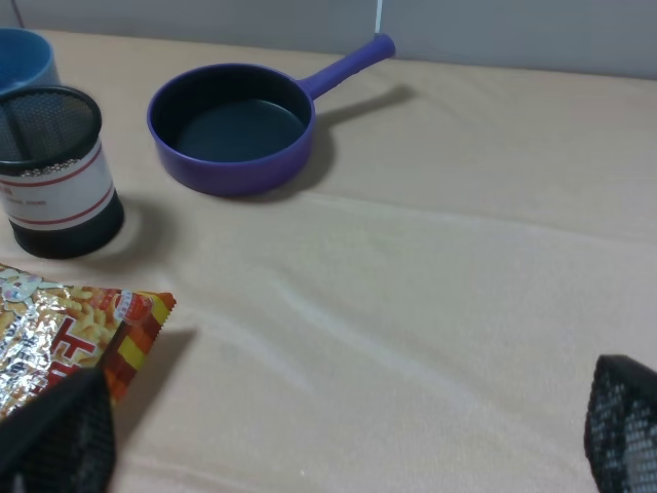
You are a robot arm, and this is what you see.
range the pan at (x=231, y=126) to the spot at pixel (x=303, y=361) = 26 cm
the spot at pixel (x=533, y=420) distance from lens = 41 cm
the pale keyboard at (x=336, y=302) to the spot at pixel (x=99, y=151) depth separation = not in view
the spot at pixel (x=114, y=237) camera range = 49 cm
